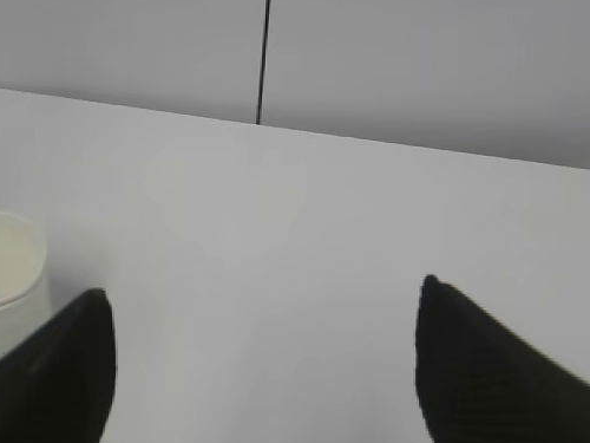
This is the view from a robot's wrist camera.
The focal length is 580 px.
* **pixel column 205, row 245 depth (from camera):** 18 inches.
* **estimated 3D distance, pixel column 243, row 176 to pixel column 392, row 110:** 8 inches.
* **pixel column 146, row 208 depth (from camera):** 19 inches.
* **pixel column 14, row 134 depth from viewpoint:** 22 inches.
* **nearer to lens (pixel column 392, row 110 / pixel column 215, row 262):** Pixel column 215, row 262.
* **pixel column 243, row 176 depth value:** 21 inches.
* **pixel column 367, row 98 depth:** 24 inches.
